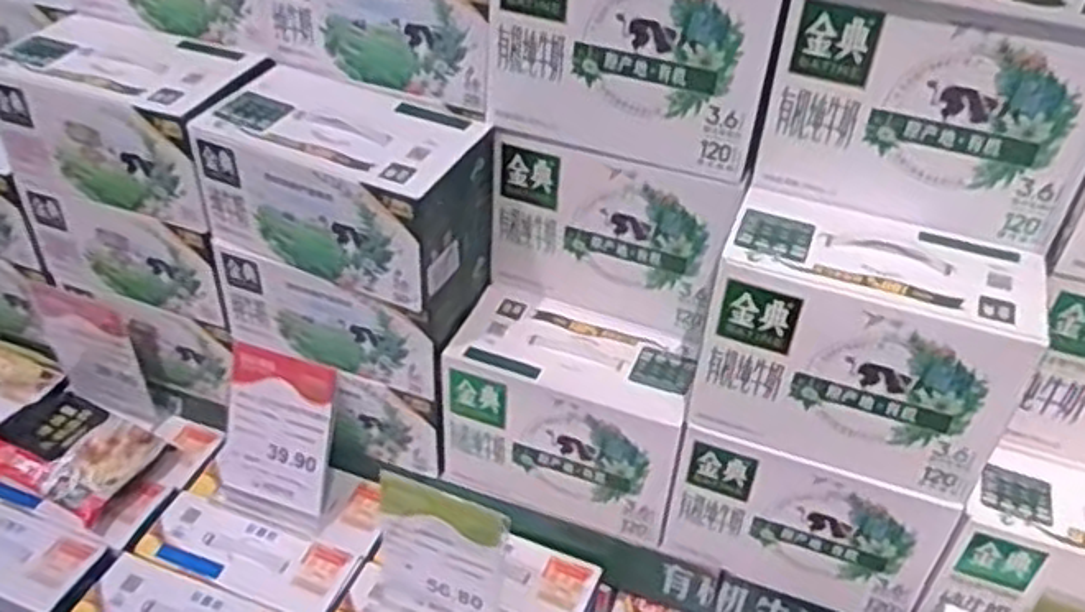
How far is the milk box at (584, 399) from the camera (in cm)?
119.0
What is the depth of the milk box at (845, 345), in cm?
95.7
